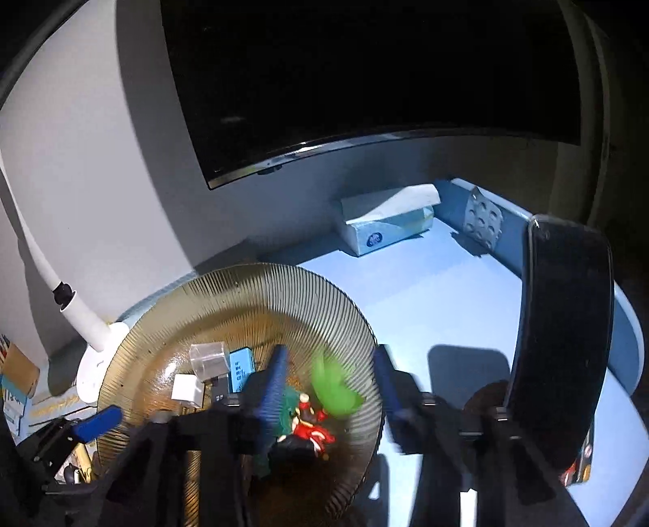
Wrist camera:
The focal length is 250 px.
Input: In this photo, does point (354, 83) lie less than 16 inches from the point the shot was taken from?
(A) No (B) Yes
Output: B
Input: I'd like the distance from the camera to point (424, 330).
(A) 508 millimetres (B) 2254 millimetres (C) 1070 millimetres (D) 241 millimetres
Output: D
